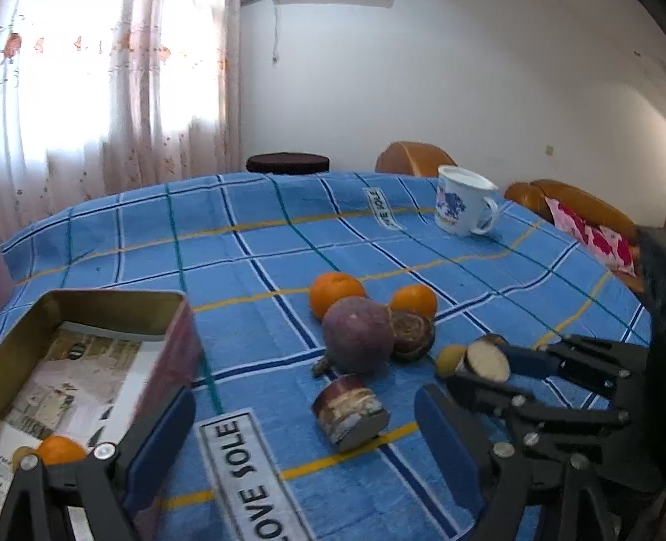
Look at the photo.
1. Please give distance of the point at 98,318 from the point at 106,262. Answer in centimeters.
14.6 cm
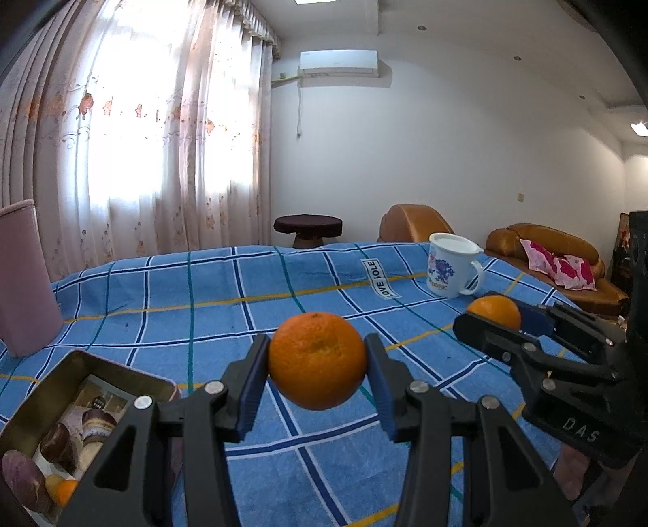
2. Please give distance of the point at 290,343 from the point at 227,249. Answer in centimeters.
34.0 cm
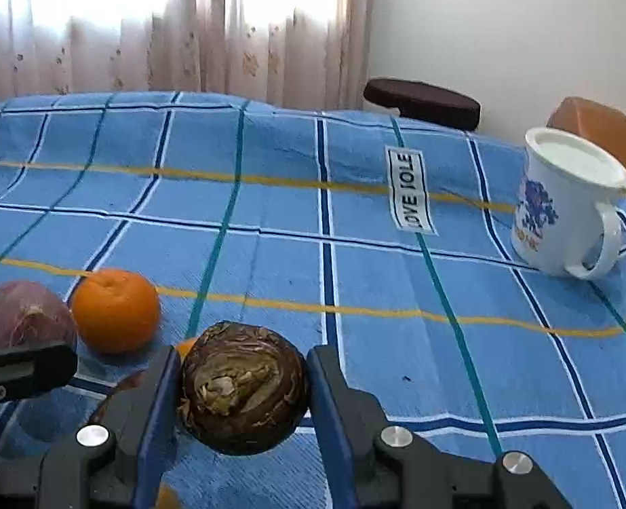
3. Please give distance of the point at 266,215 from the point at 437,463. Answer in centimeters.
27.0 cm
